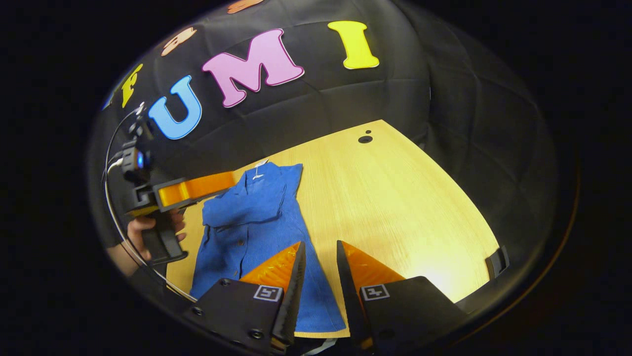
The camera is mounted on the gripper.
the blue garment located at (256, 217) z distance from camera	41.1 centimetres.
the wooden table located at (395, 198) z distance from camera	32.7 centimetres.
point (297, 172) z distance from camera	51.9 centimetres.
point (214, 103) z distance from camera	49.0 centimetres.
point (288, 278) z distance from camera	8.6 centimetres.
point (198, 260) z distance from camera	33.3 centimetres.
